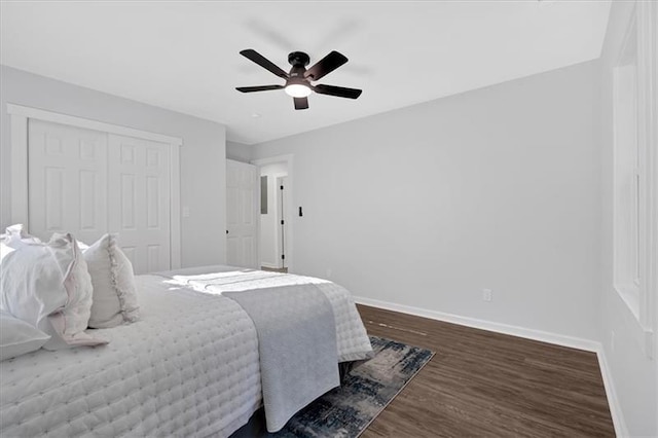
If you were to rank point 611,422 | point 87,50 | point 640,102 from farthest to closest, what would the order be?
point 87,50 > point 611,422 > point 640,102

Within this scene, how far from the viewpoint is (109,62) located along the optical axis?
2.60 m

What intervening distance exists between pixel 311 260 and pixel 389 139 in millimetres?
2117

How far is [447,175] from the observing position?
339cm

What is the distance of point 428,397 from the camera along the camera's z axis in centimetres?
195

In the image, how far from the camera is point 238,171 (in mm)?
5031

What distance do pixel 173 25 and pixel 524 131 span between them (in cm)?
307

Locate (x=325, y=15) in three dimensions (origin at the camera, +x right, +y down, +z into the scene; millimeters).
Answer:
(-24, -1337, 2027)

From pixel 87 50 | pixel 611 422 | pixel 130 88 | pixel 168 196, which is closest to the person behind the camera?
pixel 611 422

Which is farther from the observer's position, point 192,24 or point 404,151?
point 404,151

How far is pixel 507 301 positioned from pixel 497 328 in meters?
0.29

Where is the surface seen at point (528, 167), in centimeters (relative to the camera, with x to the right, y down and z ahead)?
(187, -49, 288)

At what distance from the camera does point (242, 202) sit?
5.12 m

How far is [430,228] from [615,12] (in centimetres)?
222

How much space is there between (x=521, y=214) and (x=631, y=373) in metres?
1.76

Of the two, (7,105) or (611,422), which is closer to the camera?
(611,422)

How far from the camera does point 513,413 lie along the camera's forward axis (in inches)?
70.4

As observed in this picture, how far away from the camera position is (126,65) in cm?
265

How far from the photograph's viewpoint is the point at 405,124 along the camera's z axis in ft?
12.2

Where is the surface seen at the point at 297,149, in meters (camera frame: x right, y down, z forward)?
(-0.49, -1.09, 4.82)

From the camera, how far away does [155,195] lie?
361 cm

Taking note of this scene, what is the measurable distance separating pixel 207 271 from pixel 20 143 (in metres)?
2.03
